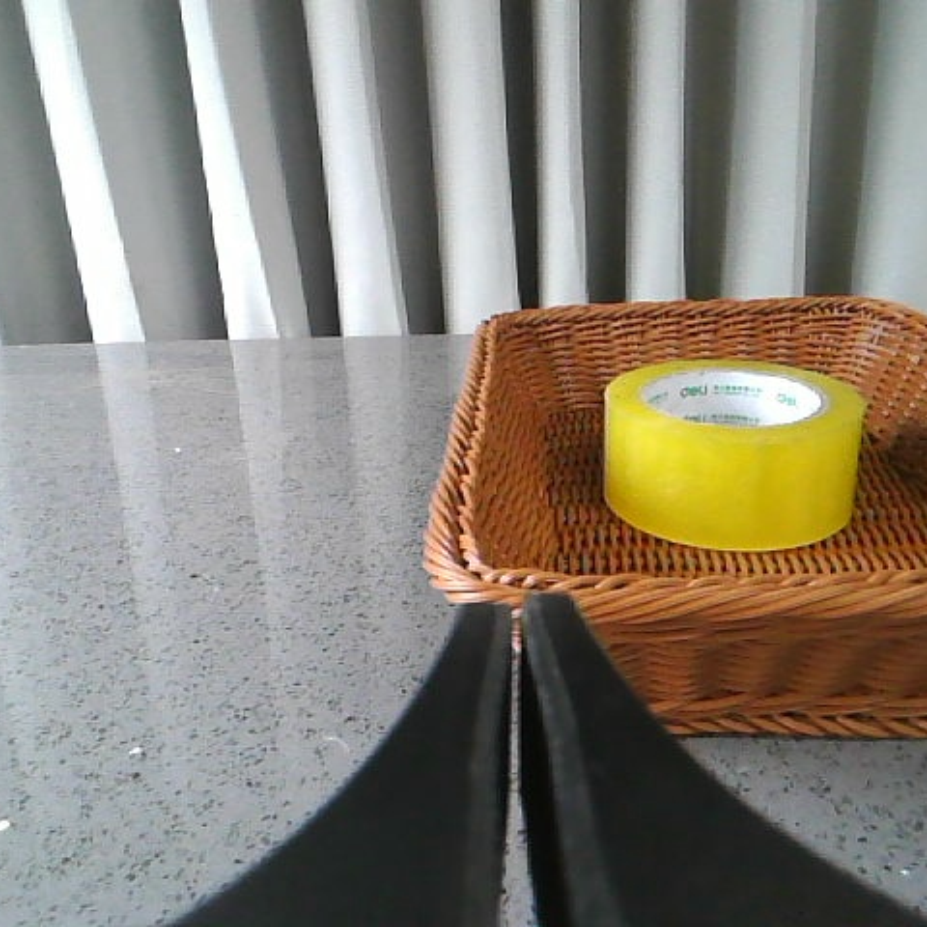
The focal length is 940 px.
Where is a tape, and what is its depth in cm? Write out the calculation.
Location: (732, 454)
Edges: (605, 454), (858, 454)
Span in pixels = 858 − 605 = 253 px
Physical span ≈ 10.7 cm
Distance = focal length × physical span ÷ span in pixels = 940 × 10.7 ÷ 253 = 39.8 cm
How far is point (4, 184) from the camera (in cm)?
75.2
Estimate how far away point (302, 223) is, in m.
0.76
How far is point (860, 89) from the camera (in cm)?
72.5
